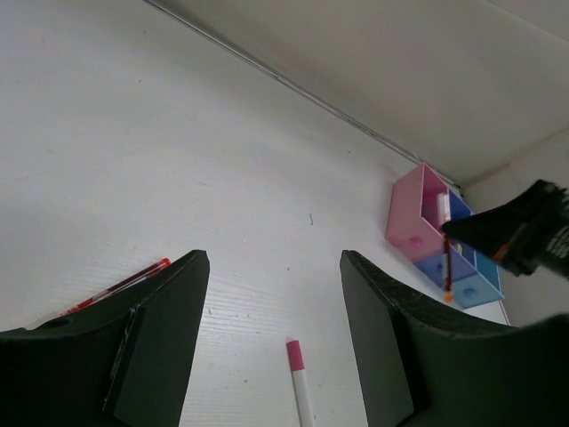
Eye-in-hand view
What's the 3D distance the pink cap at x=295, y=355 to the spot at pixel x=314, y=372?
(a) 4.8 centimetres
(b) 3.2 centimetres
b
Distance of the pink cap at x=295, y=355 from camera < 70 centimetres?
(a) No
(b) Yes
b
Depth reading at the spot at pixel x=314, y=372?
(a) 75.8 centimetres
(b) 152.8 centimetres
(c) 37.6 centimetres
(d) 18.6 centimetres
c
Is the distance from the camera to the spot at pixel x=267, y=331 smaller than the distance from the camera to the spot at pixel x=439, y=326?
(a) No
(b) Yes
a
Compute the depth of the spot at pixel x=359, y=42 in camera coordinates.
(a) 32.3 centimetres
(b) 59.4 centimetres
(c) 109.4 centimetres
b
